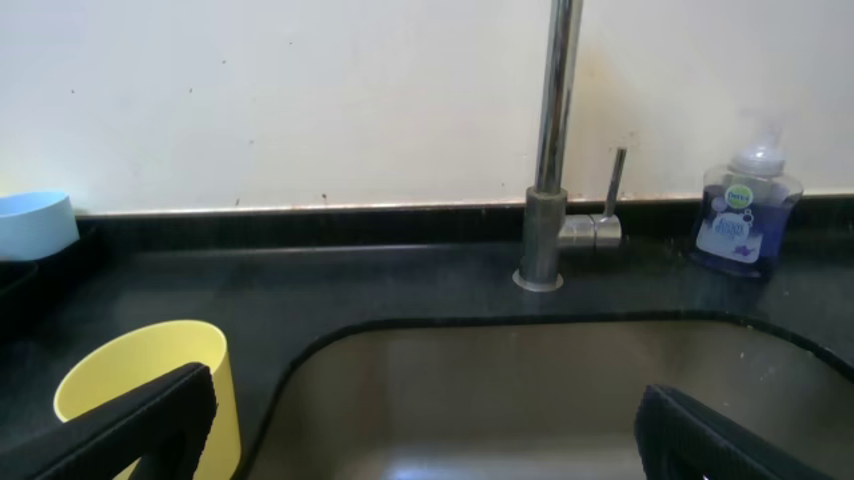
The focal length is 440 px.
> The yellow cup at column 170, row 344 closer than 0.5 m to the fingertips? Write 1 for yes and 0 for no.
1
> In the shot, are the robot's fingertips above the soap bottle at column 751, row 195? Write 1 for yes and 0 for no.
0.
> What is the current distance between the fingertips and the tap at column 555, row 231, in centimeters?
Around 28 cm to the tap at column 555, row 231.
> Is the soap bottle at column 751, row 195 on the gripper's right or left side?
Right, as far as I can tell.
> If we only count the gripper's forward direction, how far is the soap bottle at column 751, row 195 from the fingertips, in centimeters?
27 cm from the fingertips.
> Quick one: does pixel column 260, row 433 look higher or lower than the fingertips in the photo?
Pixel column 260, row 433 is lower in the photo.
